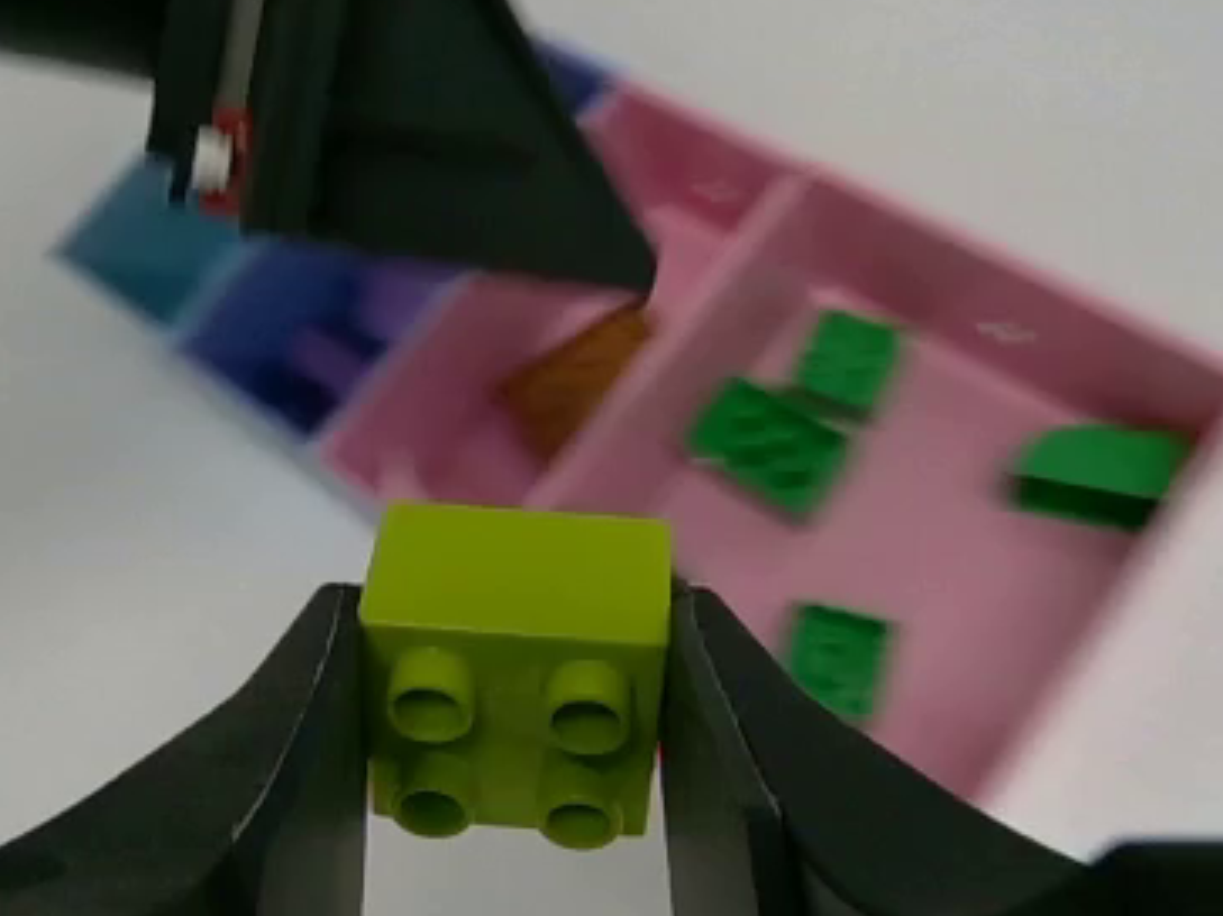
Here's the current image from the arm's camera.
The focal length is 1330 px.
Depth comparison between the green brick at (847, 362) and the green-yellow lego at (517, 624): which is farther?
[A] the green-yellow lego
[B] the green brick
[B]
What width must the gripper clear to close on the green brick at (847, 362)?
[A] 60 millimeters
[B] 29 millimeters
[B]
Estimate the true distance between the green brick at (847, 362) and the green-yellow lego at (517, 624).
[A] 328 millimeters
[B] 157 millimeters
[A]
